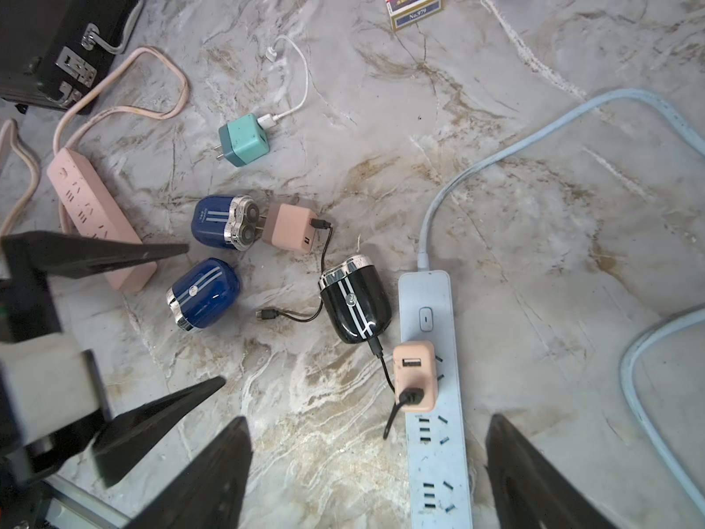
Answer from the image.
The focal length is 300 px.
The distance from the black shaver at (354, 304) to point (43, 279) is 193mm.
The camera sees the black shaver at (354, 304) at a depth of 257mm.
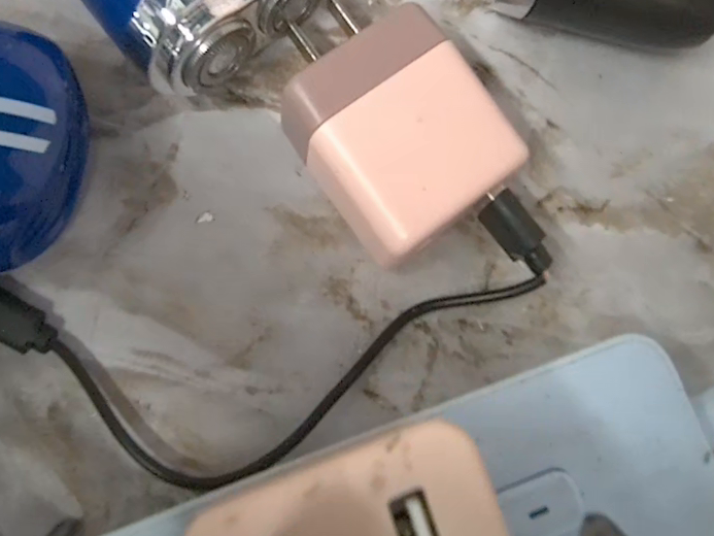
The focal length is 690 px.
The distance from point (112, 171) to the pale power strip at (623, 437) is 127mm.
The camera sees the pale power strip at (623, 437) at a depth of 141mm.
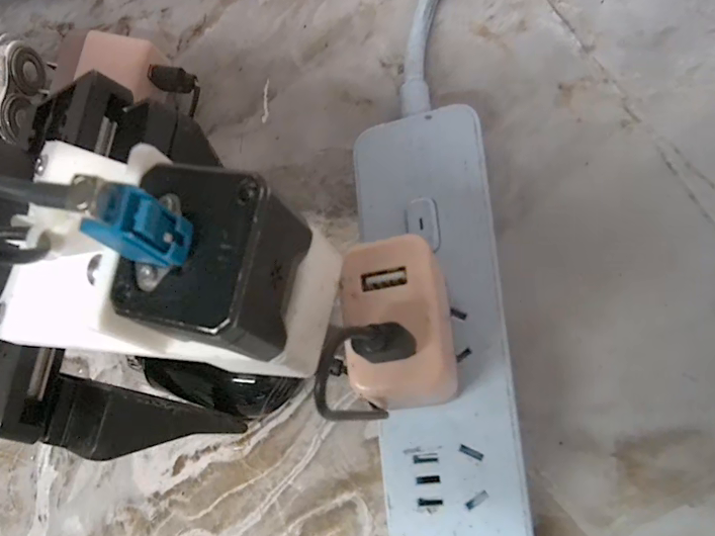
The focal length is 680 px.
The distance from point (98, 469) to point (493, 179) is 197mm.
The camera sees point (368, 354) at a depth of 177mm.
